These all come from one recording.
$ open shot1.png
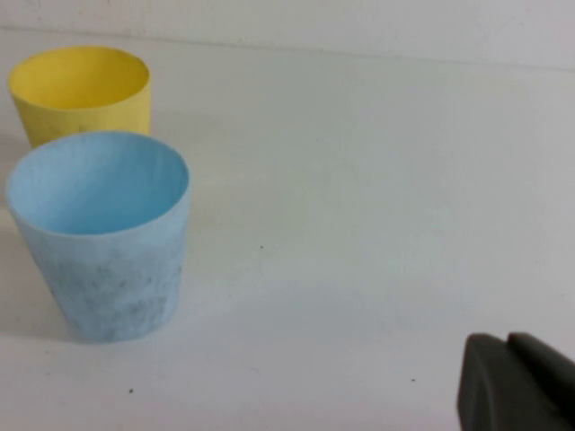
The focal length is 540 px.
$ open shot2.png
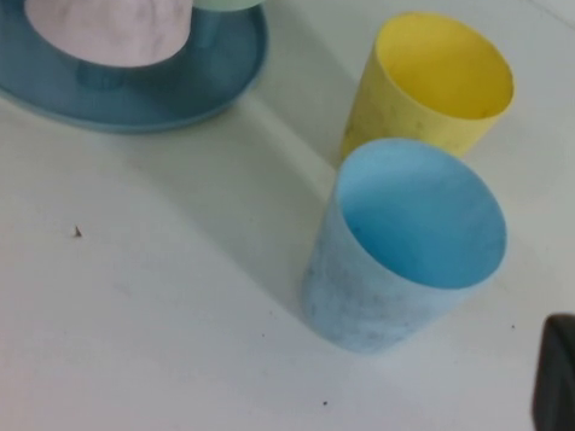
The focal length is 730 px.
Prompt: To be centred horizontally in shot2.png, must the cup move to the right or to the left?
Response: left

